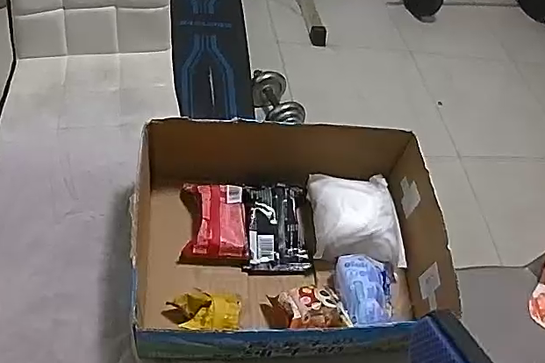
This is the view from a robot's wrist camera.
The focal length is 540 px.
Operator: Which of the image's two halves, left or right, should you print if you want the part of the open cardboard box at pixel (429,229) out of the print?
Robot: left
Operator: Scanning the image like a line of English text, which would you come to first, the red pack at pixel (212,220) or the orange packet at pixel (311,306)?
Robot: the red pack
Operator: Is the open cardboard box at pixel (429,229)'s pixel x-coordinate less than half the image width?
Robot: no
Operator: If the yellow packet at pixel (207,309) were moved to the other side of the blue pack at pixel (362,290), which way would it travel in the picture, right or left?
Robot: right
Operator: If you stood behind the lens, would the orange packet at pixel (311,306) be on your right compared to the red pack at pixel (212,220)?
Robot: yes
